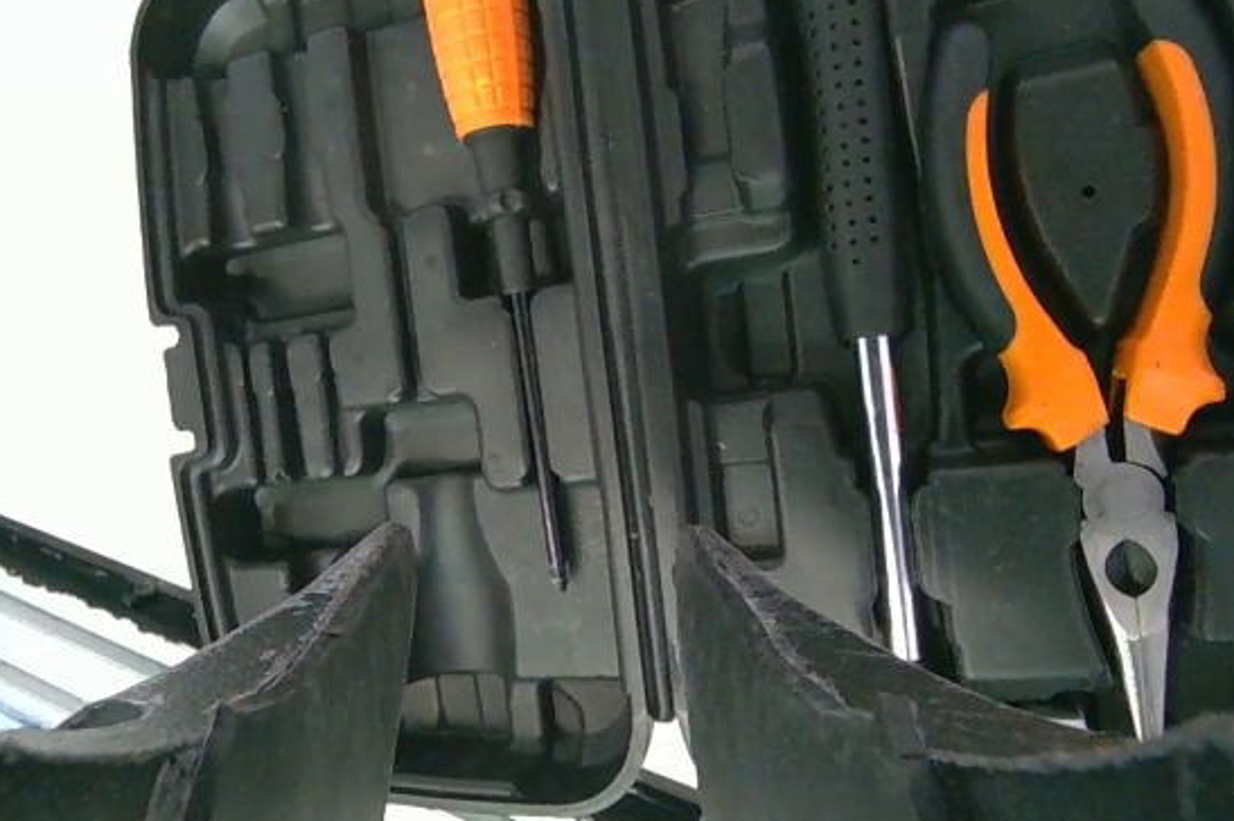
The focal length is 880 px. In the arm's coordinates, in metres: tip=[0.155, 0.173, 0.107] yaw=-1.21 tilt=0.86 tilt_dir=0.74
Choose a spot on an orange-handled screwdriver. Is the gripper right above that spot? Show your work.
Orange-handled screwdriver: pixel (477, 23)
Going straight down, the gripper lands at: (663, 477)
Offset right in the picture ≈ -0.049 m
Offset up in the picture ≈ 0.113 m
Picture right, in the arm's axes = (cos(yaw), sin(yaw)) = (cos(-1.21), sin(-1.21)) = (0.353, -0.936)
Picture up, in the arm's axes = (-sin(yaw), cos(yaw)) = (0.936, 0.353)
Move = offset right × picture right + offset up × picture up = -0.049 × (0.353, -0.936) + 0.113 × (0.936, 0.353) = (0.088, 0.086) m
Target = tip + move = (0.155, 0.173) + (0.088, 0.086) = (0.243, 0.259) m
Distance to move = √(0.088² + 0.086²) = 0.123 m
Lined up (within 0.02 m)? 0.123 ≥ 0.02, so no
